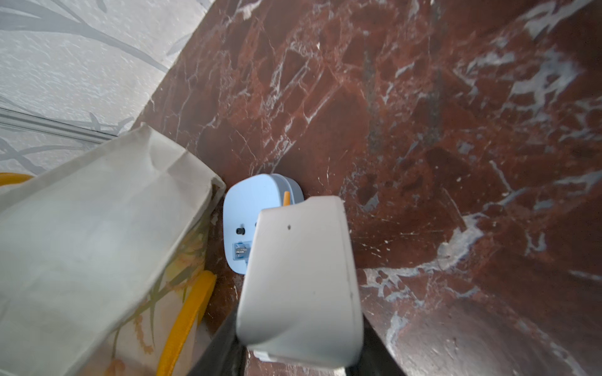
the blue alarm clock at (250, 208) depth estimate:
8.2 inches
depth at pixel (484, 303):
5.0 inches
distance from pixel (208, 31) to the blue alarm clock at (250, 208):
14.1 inches
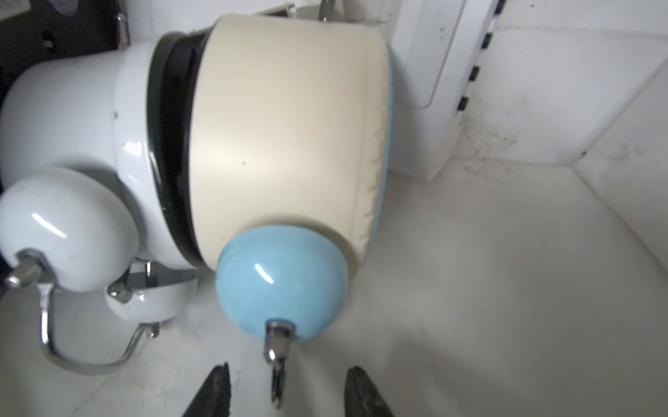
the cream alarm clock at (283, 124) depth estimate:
3.0 inches
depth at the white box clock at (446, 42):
4.6 inches
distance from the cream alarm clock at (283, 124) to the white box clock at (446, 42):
3.0 inches
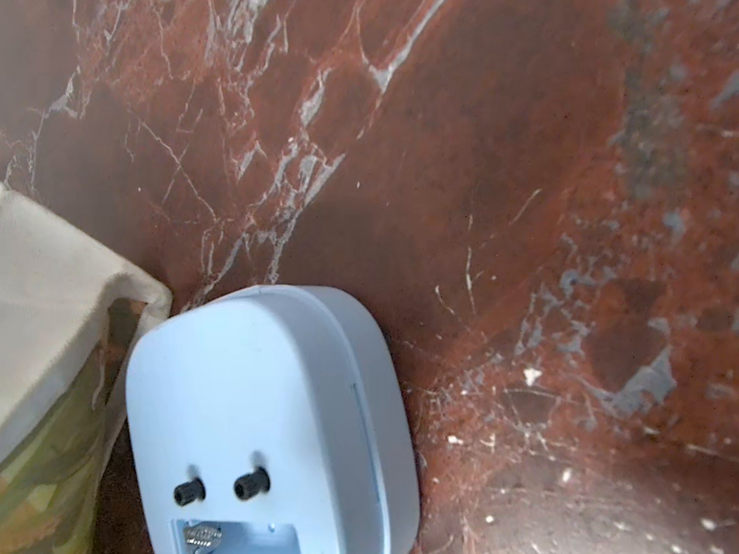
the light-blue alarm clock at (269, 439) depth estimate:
4.9 inches
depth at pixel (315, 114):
6.4 inches
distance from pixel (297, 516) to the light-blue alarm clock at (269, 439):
0.8 inches
